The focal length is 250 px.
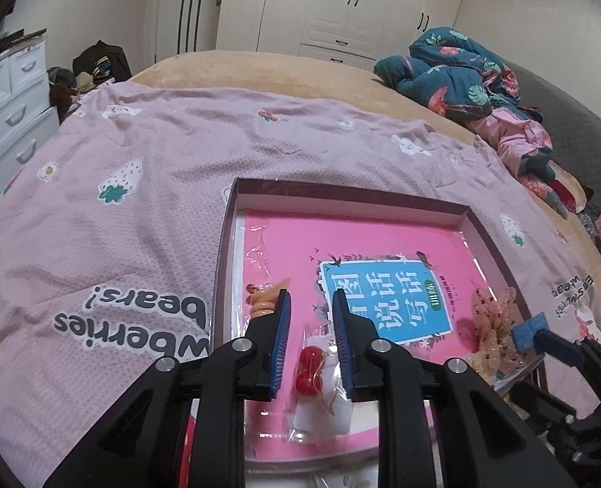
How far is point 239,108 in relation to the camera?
39.5cm

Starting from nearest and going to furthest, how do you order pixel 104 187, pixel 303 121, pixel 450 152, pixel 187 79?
pixel 104 187, pixel 303 121, pixel 450 152, pixel 187 79

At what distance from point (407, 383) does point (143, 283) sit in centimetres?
18.7

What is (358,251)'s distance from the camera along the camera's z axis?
0.24 m

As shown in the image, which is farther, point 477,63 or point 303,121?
point 477,63

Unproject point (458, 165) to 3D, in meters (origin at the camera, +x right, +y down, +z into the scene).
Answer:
(0.350, -0.174, 0.458)

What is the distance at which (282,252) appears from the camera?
225mm

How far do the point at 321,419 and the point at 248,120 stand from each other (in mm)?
386

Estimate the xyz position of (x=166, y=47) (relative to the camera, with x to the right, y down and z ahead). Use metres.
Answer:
(-1.618, -2.283, 1.959)

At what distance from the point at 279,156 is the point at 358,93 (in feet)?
2.09

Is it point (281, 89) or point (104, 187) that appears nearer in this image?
point (104, 187)

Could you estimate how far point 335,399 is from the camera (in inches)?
5.13

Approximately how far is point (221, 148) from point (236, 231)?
0.14 m

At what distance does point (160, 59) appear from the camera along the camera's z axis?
2.05m

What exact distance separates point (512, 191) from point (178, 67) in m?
1.15

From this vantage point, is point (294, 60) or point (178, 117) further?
point (294, 60)

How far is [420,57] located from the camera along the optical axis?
36.42 inches

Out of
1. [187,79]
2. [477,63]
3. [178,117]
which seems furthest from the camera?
[477,63]

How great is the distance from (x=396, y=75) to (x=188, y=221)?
1.28 m

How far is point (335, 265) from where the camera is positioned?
226mm

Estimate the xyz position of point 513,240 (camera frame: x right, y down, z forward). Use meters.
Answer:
(0.357, -0.003, 0.310)

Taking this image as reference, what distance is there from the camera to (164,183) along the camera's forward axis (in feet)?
0.77

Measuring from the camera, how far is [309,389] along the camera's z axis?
134mm
